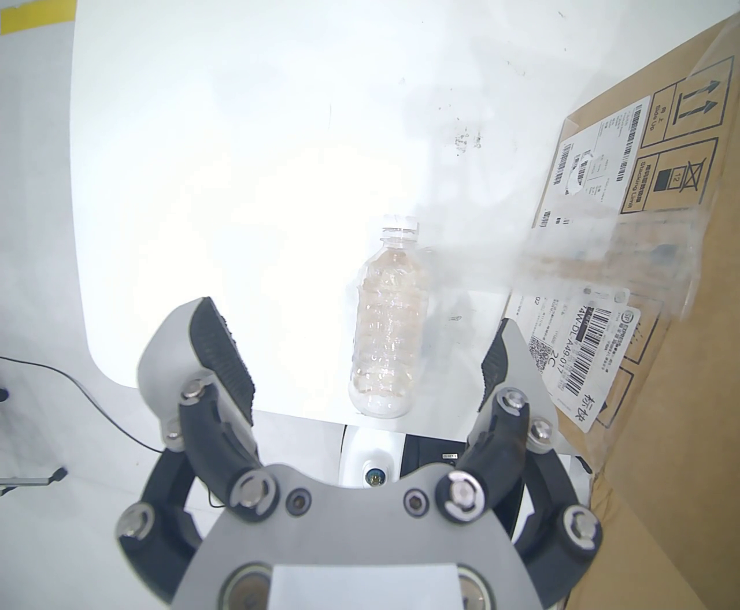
- Is the gap between the camera and the point at x=217, y=89 smaller than 51cm? Reply YES or NO.
- YES
- Estimate how far the point at x=91, y=428 lies from the point at x=217, y=89 in the physical scene. Roughly is fine.
- 155cm
- Find the depth of the point at x=451, y=534. Roughly is fine.
- 5cm
- Need depth of the point at x=91, y=428 from the camera. Roughly is fine.
- 113cm
- distance camera the point at x=484, y=141
Roughly is fine.
- 24cm
- Between the point at x=484, y=141 and the point at x=515, y=402, what's the distance? Roughly is fine.
- 24cm
- Estimate depth: the point at x=466, y=145. Roughly is fine.
- 24cm
- Give me the direct distance from the point at x=341, y=361 to the point at x=466, y=145. Roughly is fine.
- 25cm
